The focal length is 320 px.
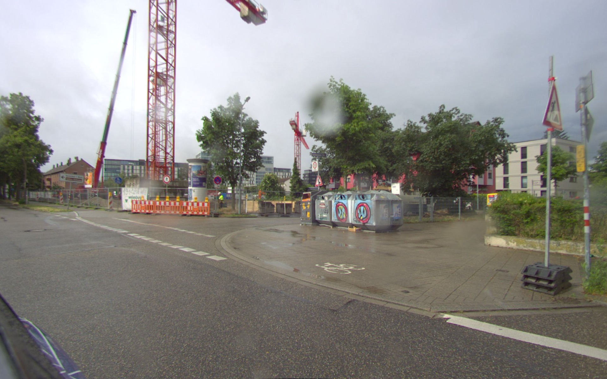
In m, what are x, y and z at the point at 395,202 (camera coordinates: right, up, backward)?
(3.75, -0.54, -12.32)

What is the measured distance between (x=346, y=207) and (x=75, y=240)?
32.0 ft

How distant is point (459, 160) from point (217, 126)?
1803 centimetres

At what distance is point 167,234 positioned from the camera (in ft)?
37.4

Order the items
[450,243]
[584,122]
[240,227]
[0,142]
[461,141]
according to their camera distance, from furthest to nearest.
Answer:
[0,142] > [461,141] > [240,227] > [450,243] > [584,122]

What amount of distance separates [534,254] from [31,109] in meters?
67.2

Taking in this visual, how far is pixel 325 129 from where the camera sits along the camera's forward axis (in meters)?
16.7

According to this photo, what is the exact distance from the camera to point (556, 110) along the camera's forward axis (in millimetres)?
4876

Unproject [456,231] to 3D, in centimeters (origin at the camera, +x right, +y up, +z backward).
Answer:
(610, -163, -1224)

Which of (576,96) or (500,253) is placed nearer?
(576,96)

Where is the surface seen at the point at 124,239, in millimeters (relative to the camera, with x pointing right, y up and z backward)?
(-5451, -1551, -9836)

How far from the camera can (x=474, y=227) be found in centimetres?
1396

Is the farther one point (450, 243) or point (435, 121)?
point (435, 121)

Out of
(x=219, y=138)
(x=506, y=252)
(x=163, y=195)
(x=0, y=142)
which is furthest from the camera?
(x=0, y=142)

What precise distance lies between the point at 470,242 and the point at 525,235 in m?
1.34

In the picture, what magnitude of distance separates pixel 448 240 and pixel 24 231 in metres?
15.3

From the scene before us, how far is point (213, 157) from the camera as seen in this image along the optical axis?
77.6 ft

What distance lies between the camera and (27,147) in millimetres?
44836

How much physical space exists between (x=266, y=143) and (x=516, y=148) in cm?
1772

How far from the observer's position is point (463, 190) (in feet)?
70.7

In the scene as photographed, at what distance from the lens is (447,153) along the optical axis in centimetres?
2114

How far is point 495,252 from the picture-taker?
8456 millimetres

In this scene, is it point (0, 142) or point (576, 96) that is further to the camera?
point (0, 142)
